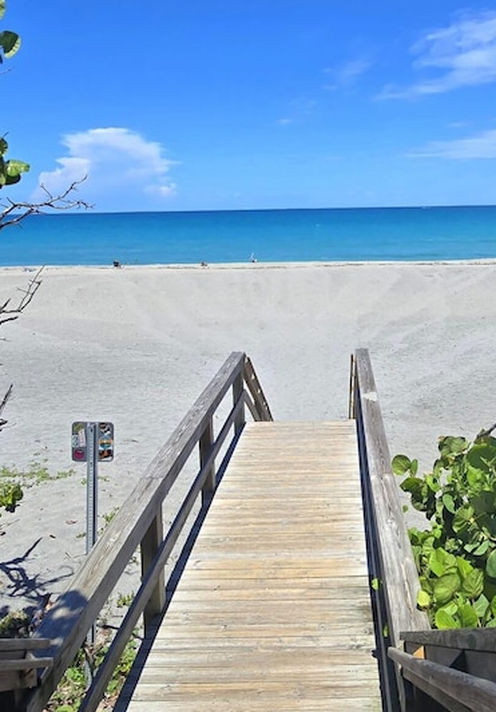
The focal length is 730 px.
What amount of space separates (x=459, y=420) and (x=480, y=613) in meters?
8.05

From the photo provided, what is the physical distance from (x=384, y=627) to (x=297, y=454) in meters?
3.87

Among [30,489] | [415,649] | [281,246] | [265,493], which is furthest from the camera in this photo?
[281,246]

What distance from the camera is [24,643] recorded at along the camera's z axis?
2.31 meters

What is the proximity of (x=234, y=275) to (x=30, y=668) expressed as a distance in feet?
78.8

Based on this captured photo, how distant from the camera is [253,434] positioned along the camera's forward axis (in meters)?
7.79

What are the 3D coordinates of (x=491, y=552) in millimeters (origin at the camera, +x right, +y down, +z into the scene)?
(832, 665, 2464)

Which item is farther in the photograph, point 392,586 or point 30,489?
point 30,489

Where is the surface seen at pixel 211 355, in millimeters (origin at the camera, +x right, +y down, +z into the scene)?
(-750, -42, 15937)

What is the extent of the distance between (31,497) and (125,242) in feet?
214

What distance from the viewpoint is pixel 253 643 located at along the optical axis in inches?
157

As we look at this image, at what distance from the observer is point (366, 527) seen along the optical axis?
5085mm

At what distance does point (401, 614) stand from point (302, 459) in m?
4.24

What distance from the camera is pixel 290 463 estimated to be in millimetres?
6756

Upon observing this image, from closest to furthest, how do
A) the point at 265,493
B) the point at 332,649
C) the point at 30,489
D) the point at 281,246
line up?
the point at 332,649 → the point at 265,493 → the point at 30,489 → the point at 281,246

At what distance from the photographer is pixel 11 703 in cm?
232

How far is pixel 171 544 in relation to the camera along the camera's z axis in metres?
4.34

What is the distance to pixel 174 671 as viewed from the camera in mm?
3794

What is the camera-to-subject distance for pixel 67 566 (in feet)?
20.8

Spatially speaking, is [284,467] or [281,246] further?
[281,246]

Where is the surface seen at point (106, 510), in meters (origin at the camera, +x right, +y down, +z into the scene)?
(-1.37, 1.50, 7.46)

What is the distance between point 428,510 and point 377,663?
1044mm

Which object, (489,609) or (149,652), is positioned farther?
(149,652)
